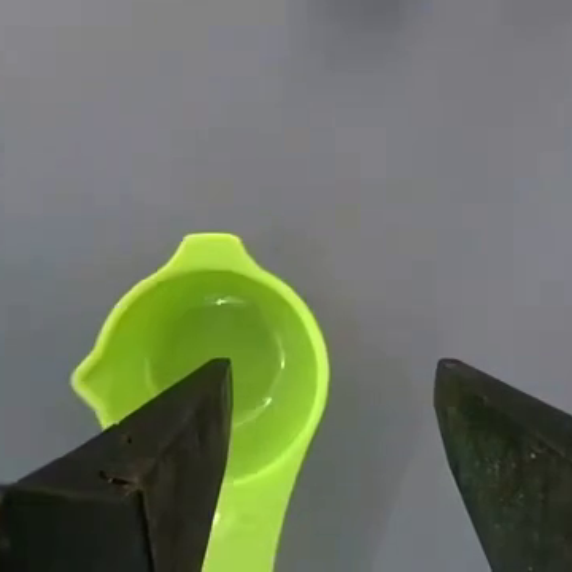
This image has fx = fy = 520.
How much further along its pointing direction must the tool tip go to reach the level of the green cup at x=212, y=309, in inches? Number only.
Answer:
2.3
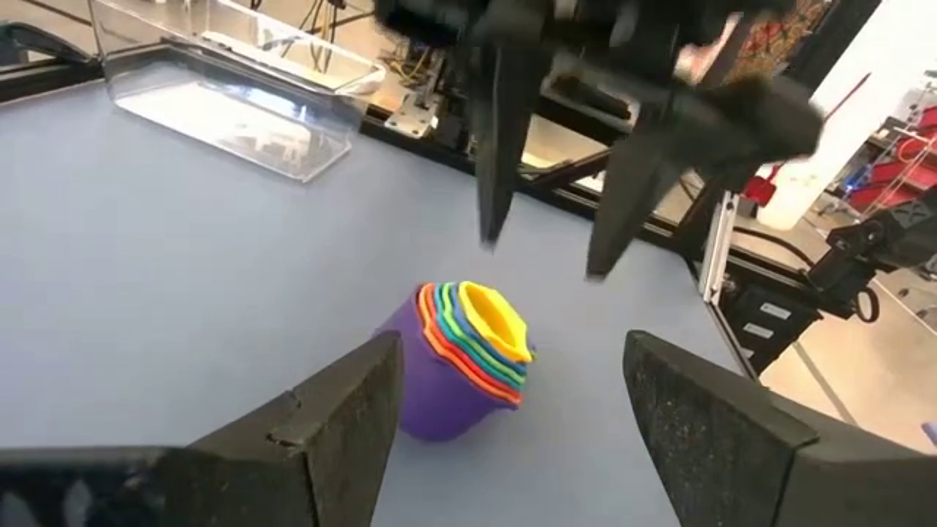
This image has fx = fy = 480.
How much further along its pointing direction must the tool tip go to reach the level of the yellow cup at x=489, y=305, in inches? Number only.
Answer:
5.6
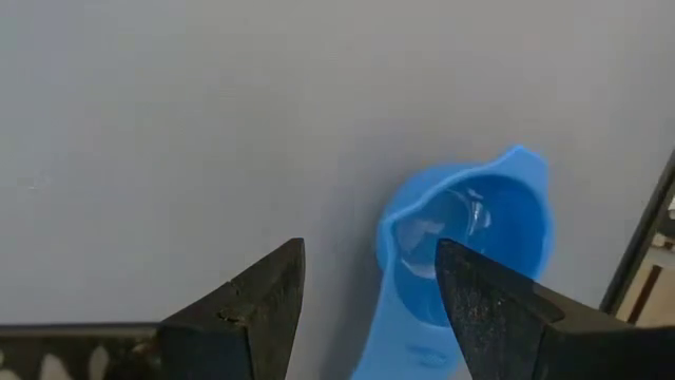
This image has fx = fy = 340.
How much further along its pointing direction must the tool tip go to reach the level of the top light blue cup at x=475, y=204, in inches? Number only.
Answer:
1.4
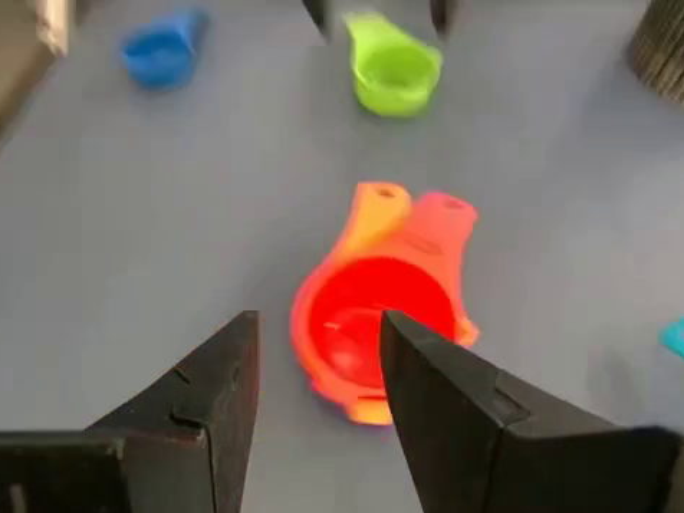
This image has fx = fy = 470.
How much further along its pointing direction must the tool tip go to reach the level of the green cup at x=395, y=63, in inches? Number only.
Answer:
11.7
